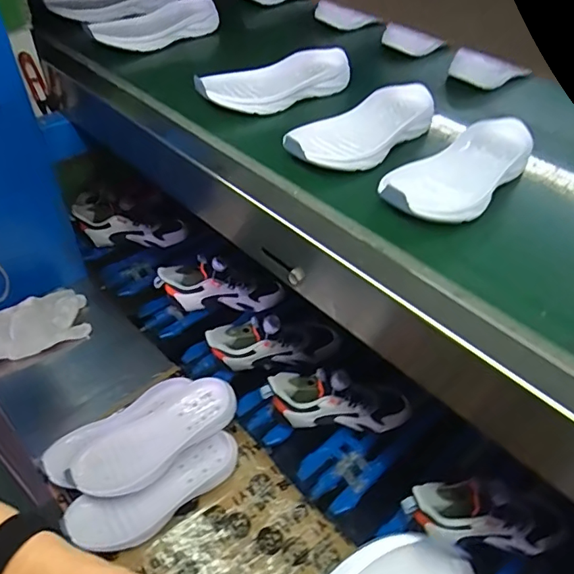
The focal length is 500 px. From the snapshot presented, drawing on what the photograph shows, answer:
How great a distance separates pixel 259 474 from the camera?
2.250ft

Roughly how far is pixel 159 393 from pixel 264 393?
15.4 centimetres

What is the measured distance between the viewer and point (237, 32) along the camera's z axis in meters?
0.867

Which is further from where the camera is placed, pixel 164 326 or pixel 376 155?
pixel 164 326

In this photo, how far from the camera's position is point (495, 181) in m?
0.517

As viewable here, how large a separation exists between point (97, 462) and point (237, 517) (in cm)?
19.7

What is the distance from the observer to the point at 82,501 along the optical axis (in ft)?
2.064

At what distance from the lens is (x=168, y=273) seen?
2.887 ft

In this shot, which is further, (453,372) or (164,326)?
(164,326)

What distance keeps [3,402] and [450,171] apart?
0.873 m

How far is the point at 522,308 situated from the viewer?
423 millimetres

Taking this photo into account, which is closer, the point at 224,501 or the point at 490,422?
the point at 224,501

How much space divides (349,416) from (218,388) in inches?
7.92

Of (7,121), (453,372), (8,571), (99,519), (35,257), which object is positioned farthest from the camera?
(35,257)

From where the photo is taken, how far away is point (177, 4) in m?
0.816

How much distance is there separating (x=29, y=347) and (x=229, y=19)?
0.650 meters

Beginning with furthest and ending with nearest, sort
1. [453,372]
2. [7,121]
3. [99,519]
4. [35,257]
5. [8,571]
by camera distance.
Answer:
1. [35,257]
2. [453,372]
3. [7,121]
4. [99,519]
5. [8,571]

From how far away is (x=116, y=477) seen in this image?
0.643 meters

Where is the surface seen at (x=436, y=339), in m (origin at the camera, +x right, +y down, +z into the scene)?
(0.237, 0.083, 0.794)

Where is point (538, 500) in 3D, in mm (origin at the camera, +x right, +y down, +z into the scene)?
(346, 294, 686)

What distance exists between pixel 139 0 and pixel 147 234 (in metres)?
0.416

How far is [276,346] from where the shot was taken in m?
0.803

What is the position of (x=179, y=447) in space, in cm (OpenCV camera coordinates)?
(-14.3, 21.4, 66.2)
